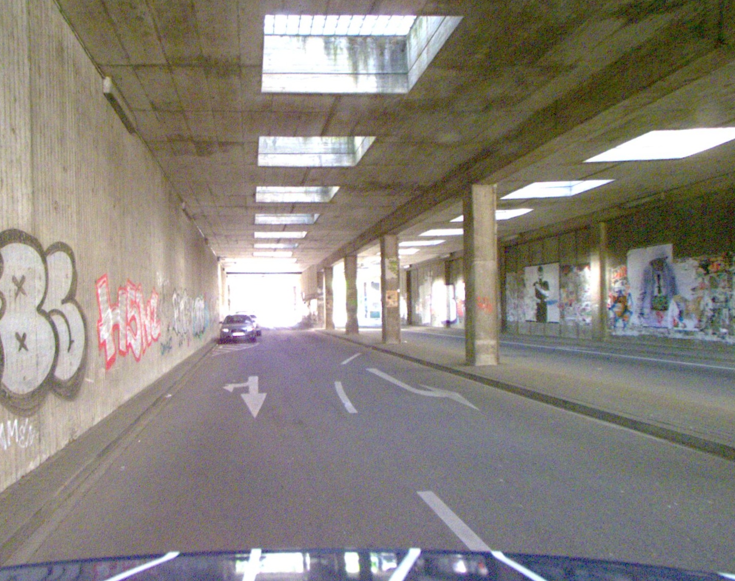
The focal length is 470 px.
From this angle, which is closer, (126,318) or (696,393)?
(126,318)

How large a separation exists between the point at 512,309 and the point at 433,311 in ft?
34.9

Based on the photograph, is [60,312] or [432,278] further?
[432,278]

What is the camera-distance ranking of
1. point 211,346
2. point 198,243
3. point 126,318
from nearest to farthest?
point 126,318
point 198,243
point 211,346

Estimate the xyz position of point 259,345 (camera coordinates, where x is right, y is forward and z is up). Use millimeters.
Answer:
(-5006, 20470, -2495)

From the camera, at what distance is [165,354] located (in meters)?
10.4

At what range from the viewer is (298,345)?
67.1 ft

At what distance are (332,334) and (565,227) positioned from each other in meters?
11.7

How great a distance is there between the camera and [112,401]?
20.4ft

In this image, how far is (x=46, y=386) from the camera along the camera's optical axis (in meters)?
4.11

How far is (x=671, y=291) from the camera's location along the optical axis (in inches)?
698

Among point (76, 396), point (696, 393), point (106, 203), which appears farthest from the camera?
point (696, 393)

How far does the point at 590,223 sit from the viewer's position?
824 inches

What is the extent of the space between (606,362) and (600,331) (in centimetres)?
619

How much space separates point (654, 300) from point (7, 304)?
19.2 metres

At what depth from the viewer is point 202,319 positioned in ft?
60.7

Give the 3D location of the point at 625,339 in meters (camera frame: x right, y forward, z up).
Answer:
(8.76, 19.51, -1.83)

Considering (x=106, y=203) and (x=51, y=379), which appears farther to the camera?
(x=106, y=203)

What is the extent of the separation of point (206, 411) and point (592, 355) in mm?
13231

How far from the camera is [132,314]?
24.8ft

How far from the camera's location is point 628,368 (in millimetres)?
13404

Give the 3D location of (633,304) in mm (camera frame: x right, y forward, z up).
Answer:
(8827, 19164, -548)

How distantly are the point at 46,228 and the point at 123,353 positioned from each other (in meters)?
3.20
